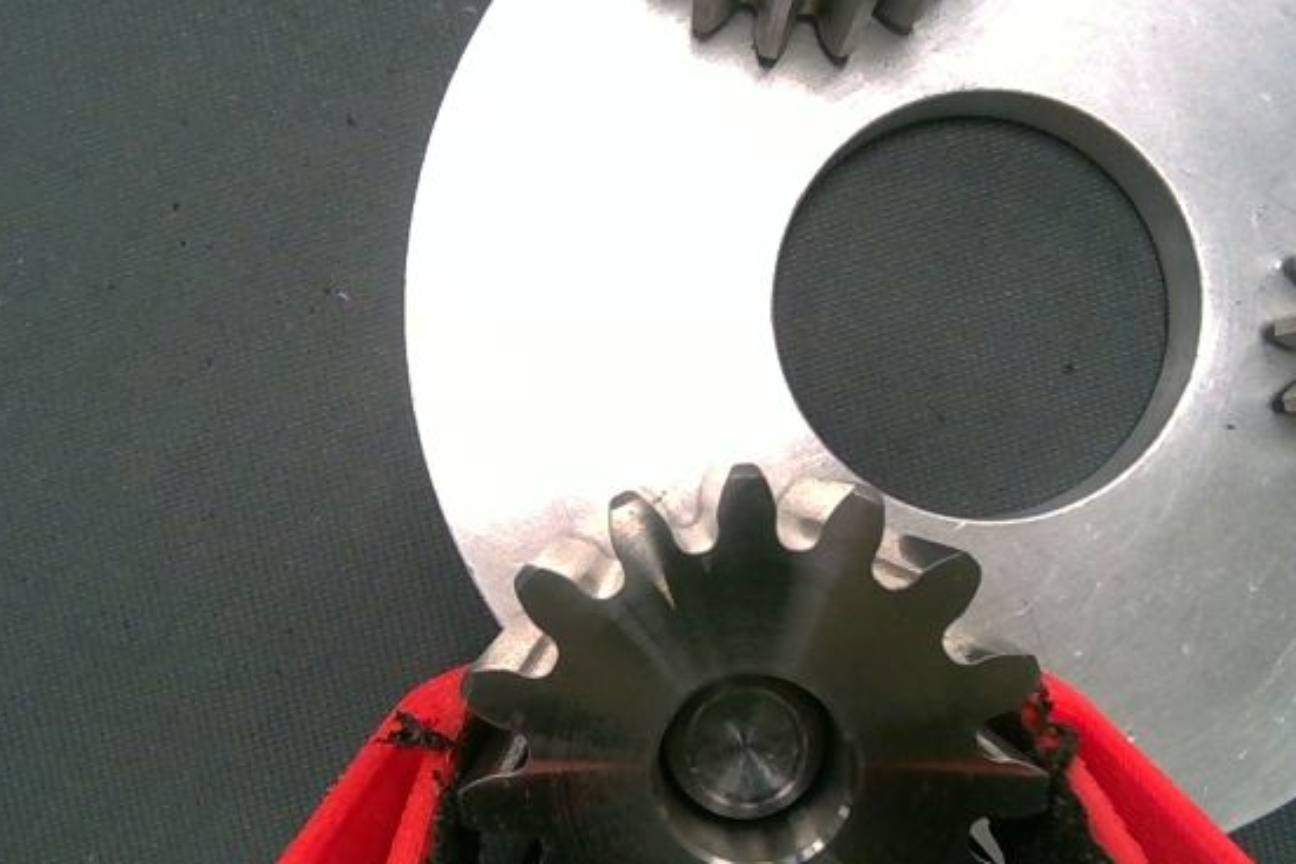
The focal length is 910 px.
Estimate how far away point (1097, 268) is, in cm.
11.6
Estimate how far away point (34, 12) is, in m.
0.117
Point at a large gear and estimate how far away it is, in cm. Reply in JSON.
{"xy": [752, 785], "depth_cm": 7.4}
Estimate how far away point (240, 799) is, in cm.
11.7
